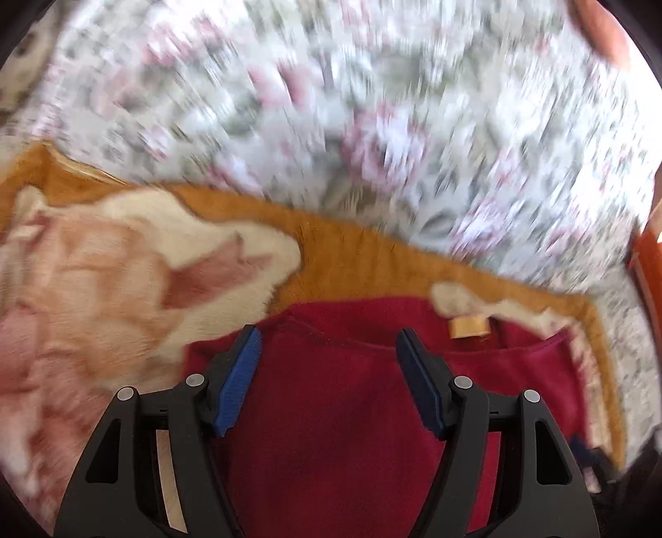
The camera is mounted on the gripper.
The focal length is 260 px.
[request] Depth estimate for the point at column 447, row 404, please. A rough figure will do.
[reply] about 7cm
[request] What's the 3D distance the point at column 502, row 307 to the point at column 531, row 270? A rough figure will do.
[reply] about 12cm
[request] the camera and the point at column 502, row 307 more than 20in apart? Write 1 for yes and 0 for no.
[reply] 0
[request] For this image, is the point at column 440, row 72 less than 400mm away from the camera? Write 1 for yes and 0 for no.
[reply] 1
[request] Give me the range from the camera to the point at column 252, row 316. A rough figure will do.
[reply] about 16cm
